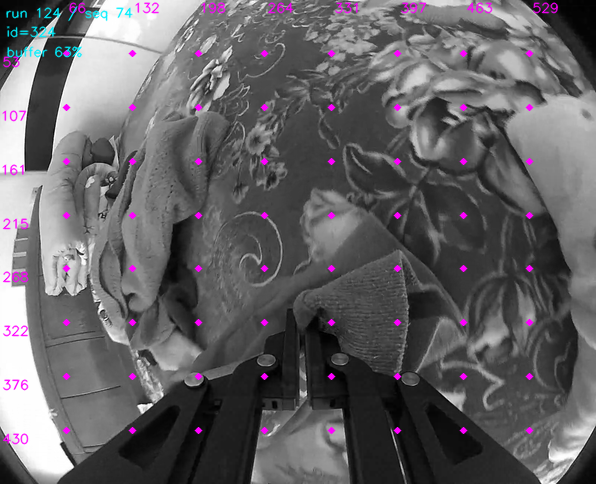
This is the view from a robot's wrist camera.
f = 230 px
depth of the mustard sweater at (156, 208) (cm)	25.9
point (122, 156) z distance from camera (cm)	78.7
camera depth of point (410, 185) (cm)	14.5
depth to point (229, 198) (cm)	27.2
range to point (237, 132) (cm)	25.8
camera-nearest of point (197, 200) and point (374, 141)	point (374, 141)
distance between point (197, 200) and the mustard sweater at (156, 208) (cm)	5.9
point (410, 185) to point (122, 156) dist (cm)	119.5
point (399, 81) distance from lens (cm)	13.5
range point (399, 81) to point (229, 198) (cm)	22.9
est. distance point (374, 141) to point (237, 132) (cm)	18.3
